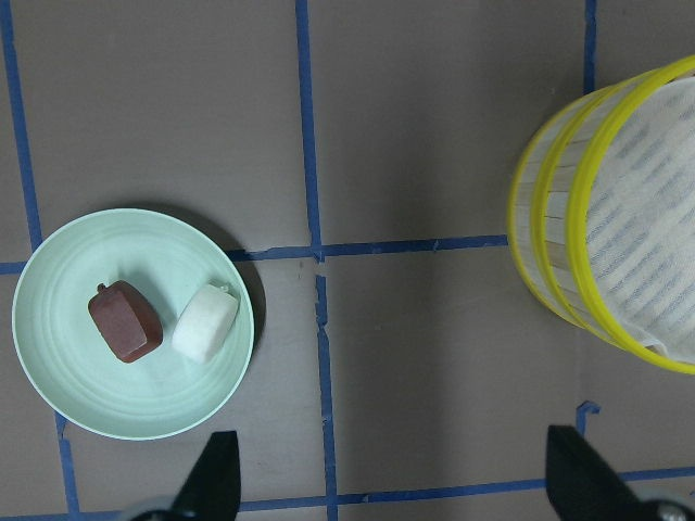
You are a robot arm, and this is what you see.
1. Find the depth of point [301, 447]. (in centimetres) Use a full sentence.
Point [301, 447] sits 47.4 centimetres from the camera.
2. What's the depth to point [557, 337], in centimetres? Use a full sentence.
Point [557, 337] is at a depth of 47.0 centimetres.
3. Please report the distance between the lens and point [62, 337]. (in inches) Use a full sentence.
The depth of point [62, 337] is 17.4 inches.
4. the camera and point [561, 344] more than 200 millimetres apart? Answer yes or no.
Yes.
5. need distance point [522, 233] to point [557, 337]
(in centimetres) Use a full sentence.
The real-world distance between point [522, 233] and point [557, 337] is approximately 12.0 centimetres.
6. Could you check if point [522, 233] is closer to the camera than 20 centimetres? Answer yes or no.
No.
